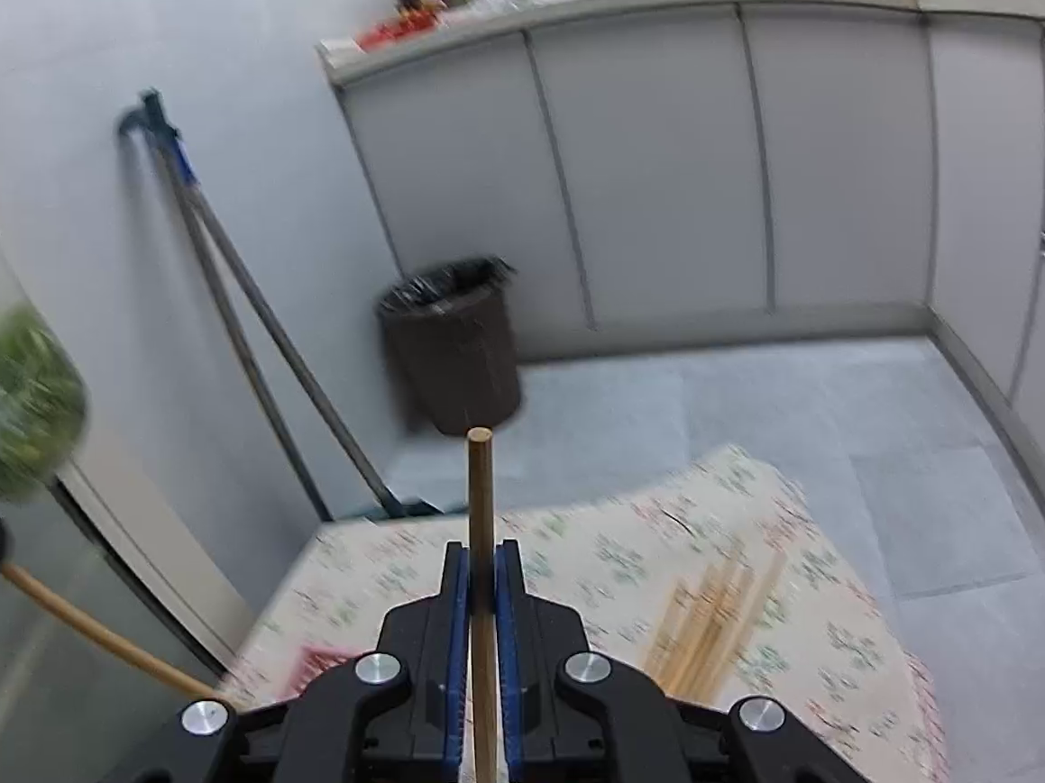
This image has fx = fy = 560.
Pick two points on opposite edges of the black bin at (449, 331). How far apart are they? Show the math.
Physical size: about 22.4 cm
Edge pixels: (399, 363), (511, 335)
Size in the image = sqrt((511 - 399)^2 + (363 - 335)^2) = 115 px
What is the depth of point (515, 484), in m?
0.995
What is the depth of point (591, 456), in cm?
100.0
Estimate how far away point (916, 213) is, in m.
0.824
